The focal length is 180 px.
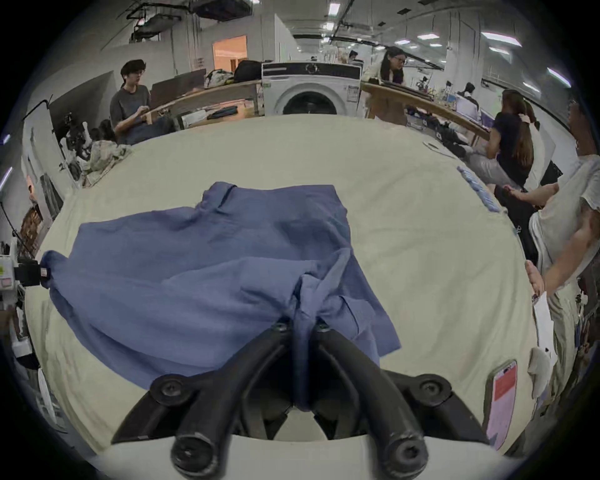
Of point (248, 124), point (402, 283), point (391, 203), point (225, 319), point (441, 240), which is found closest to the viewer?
point (225, 319)

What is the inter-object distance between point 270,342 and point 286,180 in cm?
25.6

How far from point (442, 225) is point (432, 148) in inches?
18.57

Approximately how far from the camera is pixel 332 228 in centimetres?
17.1

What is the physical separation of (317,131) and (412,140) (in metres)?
0.364

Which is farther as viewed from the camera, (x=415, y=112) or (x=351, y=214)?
(x=415, y=112)

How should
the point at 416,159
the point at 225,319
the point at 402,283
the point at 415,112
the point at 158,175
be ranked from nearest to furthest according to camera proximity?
1. the point at 225,319
2. the point at 402,283
3. the point at 158,175
4. the point at 416,159
5. the point at 415,112

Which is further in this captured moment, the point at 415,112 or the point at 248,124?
the point at 415,112

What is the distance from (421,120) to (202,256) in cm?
582.4

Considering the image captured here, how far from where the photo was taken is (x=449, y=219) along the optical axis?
0.240 meters

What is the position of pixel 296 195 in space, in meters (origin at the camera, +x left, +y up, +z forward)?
(0.005, 0.056, 0.220)

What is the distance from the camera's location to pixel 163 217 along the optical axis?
218 mm

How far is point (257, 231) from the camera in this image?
200 mm

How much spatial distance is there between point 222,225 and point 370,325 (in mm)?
188

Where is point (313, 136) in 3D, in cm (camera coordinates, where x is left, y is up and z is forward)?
(-3.8, 28.5, 43.5)

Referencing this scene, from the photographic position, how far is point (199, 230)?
203 mm

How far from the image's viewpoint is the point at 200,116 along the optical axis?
134.7 cm

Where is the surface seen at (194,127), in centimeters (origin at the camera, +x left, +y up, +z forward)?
(50.3, 53.7, 64.1)

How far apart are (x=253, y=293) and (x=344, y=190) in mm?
212

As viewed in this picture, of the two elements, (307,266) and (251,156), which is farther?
(251,156)

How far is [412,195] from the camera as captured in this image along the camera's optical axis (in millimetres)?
274

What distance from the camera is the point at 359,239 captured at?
20.9 cm

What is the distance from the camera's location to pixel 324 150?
0.367m
